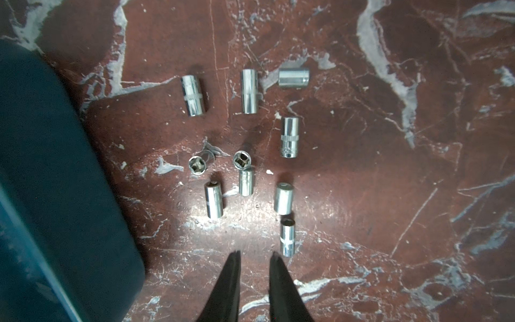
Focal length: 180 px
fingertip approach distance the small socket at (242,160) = 4.6 centimeters.
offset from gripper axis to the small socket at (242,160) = Left by 0.8 centimeters, up by 3.2 centimeters.
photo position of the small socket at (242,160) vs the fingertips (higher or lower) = Higher.
